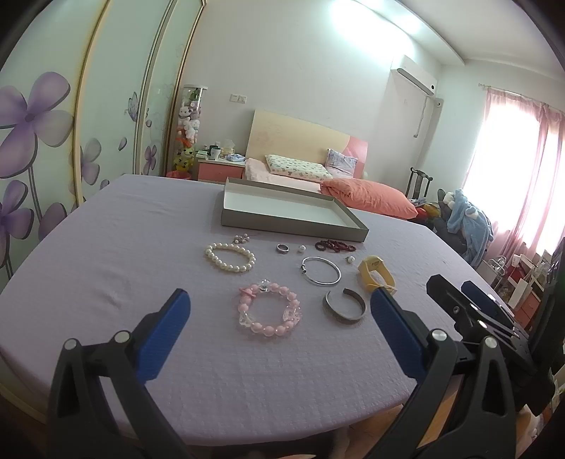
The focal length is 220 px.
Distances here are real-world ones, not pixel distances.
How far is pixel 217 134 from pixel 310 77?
4.124ft

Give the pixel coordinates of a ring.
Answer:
(282, 248)

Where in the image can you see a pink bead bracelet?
(270, 313)

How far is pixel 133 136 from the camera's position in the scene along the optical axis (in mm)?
1145

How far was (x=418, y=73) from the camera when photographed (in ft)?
6.594

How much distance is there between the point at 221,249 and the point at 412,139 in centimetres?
347.9

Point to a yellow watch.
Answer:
[376,277]

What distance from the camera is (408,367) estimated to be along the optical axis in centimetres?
6.3

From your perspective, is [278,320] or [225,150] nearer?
[278,320]

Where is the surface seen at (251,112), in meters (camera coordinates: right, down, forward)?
(-0.323, -1.286, 2.110)

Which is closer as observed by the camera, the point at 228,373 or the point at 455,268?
the point at 228,373

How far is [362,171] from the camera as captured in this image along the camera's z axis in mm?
2636

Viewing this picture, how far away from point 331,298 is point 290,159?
2.167 m

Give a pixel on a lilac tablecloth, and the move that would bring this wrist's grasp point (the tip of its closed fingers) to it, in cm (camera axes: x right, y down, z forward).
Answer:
[105, 254], offset (-26.1, 0.1, 11.3)

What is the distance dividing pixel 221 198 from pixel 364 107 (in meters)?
2.645

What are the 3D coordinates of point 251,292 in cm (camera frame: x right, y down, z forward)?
(-3.8, 7.8, 26.6)

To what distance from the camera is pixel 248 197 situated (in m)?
0.552

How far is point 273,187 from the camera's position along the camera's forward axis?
0.603 metres

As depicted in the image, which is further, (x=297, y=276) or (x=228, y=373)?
(x=297, y=276)

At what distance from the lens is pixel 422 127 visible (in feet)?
8.570

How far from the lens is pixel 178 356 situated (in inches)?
6.60

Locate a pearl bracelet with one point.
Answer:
(230, 257)

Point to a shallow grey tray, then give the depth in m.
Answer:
(282, 218), 0.419 m
